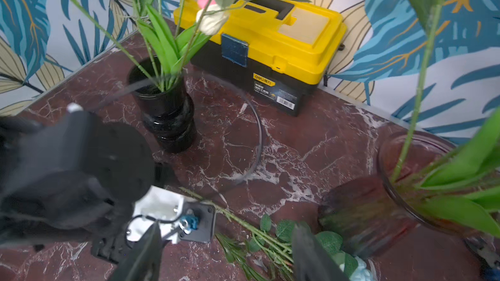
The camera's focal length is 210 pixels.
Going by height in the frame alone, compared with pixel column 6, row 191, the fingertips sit lower.
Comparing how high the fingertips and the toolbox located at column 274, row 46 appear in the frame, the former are lower.
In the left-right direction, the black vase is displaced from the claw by 10.0 cm to the left.
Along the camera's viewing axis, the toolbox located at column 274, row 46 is 40.9 cm out.
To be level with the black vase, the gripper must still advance 26.4 cm.
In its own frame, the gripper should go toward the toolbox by 8.9 cm to the right and 0.7 cm up.
